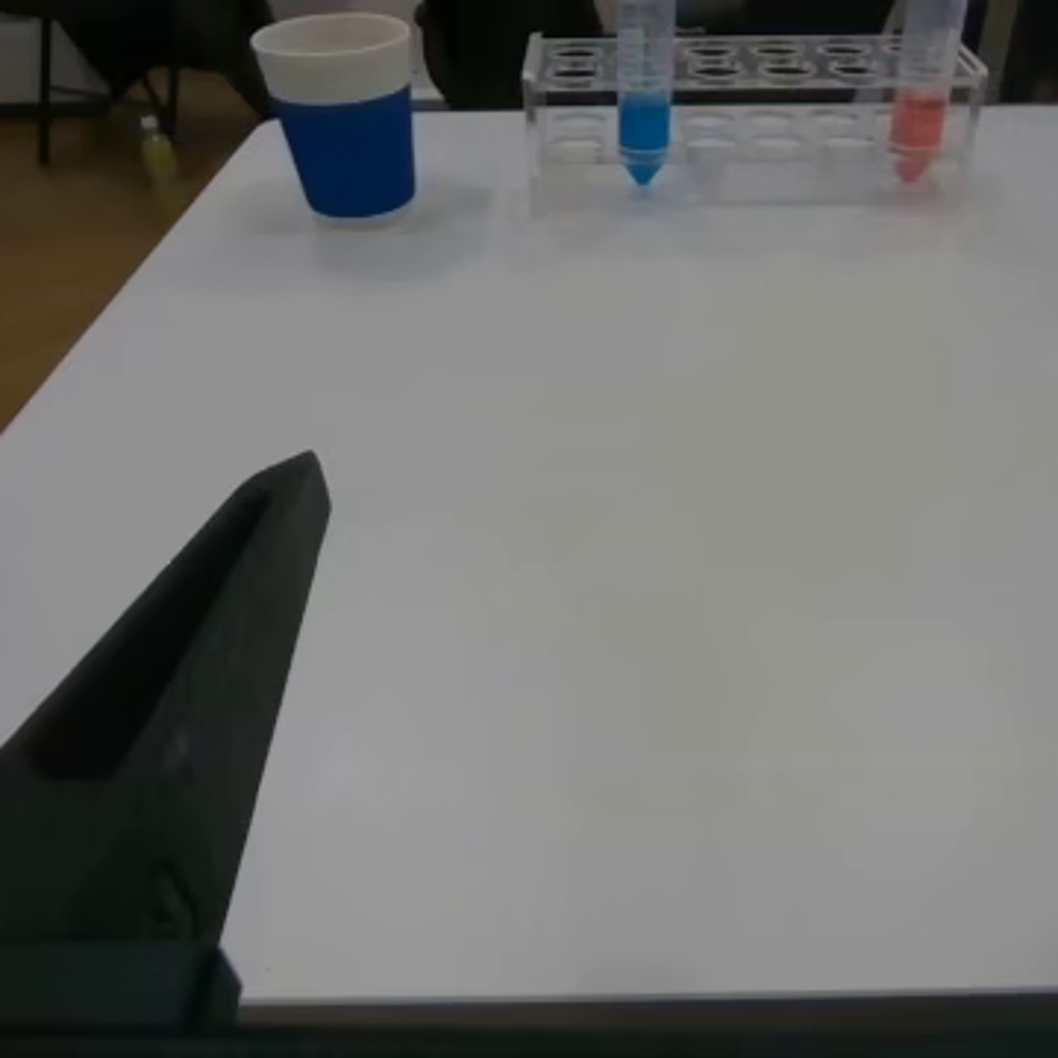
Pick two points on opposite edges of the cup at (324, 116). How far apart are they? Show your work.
Actual span ~ 6.3 cm
Opposite edges: (279, 118), (408, 114)
Span in the image = sqrt((408 - 279)**2 + (118 - 114)**2) = 129 px
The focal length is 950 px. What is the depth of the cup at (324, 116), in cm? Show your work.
Distance from the camera = focal length * actual span / span in the image = 950 * 6.3 / 129 = 46.4 cm
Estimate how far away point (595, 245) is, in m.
0.492
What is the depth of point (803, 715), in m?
0.268
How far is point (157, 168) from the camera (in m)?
2.141
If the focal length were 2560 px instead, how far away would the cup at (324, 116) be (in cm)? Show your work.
Distance from the camera = focal length * actual span / span in the image = 2560 * 6.3 / 129 = 125.0 cm
